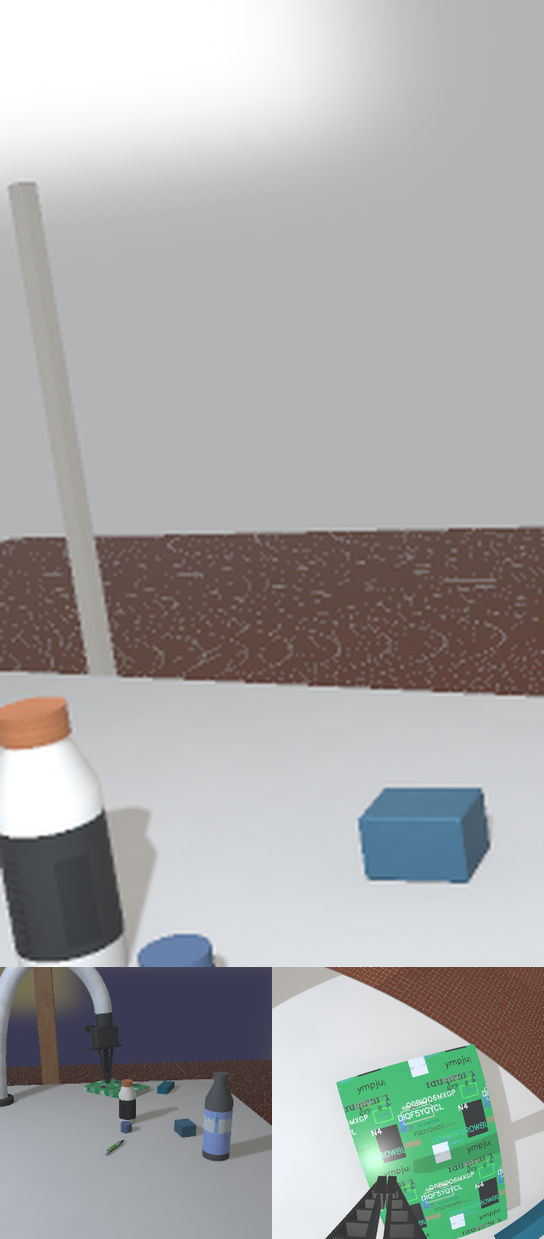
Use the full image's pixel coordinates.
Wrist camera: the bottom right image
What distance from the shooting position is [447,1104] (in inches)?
7.28

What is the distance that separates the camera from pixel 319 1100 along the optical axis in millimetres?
196

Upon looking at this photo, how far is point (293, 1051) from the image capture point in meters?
0.193

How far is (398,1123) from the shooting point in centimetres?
18.3

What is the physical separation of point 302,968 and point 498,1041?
3.430 feet

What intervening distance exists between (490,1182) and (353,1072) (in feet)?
0.587

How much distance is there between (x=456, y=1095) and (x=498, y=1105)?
0.058 metres

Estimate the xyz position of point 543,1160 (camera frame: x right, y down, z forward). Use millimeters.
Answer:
(170, 68, 212)

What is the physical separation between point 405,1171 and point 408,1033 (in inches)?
5.31

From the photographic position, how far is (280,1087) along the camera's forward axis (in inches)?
7.60

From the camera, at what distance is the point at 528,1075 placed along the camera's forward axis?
103.3 centimetres

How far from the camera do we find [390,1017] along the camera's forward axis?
0.198 meters

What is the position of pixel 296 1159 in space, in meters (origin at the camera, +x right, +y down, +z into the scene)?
(-0.121, 0.061, 0.196)

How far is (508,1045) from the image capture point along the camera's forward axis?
1.022m
